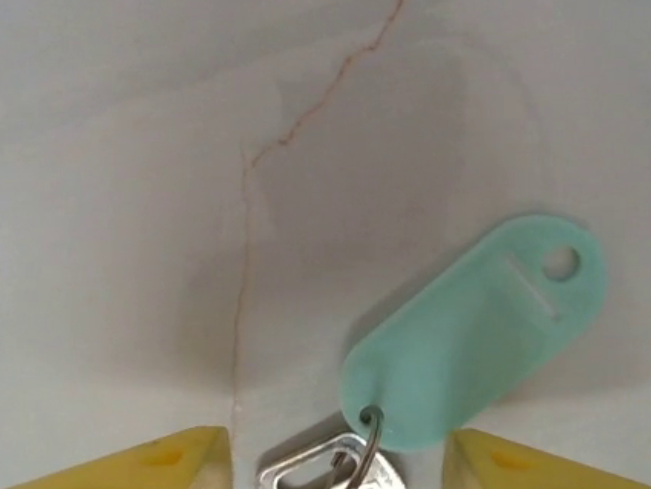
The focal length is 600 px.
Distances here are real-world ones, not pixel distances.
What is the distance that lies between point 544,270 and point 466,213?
0.62 inches

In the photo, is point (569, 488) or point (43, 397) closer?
point (569, 488)

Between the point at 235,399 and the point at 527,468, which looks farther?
the point at 235,399

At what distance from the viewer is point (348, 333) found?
3.98 inches

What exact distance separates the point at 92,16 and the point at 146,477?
6.9cm

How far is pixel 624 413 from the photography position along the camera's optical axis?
100mm

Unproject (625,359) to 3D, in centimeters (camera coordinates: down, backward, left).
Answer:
(1.9, -9.9, -5.0)

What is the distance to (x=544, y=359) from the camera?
9.9 centimetres

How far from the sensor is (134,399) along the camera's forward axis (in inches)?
4.17

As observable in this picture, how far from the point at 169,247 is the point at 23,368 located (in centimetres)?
3.5

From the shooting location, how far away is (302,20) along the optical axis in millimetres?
92

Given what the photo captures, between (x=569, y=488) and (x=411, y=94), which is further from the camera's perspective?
(x=411, y=94)

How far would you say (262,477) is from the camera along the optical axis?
107mm

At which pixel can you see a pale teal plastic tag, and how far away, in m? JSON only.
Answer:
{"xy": [478, 333], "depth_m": 0.099}

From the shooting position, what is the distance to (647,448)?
10.1cm

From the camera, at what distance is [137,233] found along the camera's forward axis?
10.0 cm

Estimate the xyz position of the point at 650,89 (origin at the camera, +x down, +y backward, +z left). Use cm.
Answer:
(-2.4, -9.0, -4.9)

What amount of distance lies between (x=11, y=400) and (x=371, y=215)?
0.072m
